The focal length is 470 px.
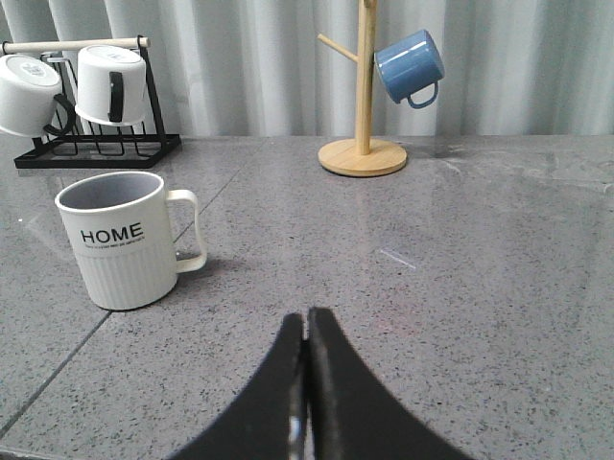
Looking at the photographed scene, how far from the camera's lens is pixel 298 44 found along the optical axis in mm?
773

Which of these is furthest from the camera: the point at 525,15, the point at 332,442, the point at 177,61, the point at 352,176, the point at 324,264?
the point at 177,61

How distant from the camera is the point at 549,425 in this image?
0.28 metres

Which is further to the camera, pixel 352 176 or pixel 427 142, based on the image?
pixel 427 142

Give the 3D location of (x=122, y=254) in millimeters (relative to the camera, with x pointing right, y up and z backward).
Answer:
(-141, -28, -369)

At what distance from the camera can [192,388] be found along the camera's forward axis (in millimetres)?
316

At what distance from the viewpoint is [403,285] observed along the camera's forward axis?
408 mm

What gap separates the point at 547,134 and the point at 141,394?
28.74 inches

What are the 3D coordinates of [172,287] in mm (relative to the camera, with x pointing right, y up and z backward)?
(-117, -61, -419)

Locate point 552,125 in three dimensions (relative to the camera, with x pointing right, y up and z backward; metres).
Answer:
(0.402, 0.152, -0.772)

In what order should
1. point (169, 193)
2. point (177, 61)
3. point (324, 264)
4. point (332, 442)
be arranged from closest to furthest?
point (332, 442)
point (169, 193)
point (324, 264)
point (177, 61)

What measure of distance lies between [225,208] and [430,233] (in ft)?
0.79

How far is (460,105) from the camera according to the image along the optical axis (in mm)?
786

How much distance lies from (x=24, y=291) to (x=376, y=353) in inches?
12.60

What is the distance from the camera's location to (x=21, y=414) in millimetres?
303

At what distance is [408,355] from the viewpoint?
33.3 cm

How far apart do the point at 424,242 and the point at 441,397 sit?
0.20m

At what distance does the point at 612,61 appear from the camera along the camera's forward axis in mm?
689

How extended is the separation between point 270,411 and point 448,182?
1.869 ft

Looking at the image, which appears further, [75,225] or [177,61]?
[177,61]

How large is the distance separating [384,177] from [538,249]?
0.23 m

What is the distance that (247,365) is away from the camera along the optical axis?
33.2cm

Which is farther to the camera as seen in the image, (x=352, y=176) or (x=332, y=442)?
(x=352, y=176)
